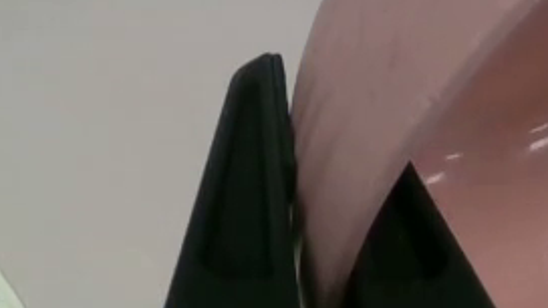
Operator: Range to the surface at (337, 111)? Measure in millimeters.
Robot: 84 mm
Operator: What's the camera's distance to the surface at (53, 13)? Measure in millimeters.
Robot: 569 mm
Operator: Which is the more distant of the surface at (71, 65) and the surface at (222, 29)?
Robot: The surface at (222, 29)
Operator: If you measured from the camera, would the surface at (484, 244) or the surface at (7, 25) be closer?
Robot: The surface at (484, 244)
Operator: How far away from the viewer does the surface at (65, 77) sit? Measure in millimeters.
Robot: 513 mm
